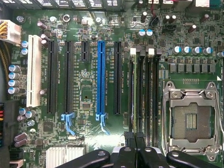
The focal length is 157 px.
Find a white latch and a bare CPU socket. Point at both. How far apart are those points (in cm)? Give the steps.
White latch: pixel (133, 51), depth ≈ 18.6 cm
Bare CPU socket: pixel (191, 118), depth ≈ 20.1 cm
Offset in the image plane ≈ 11.3 cm
Depth offset = 20.1 - 18.6 = 1.5 cm
Distance = sqrt(offset in the image plane^2 + depth offset^2) = sqrt(11.3^2 + 1.5^2) = 11.4 cm
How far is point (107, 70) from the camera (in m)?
0.20
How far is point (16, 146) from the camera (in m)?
0.18
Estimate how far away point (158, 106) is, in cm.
20.2
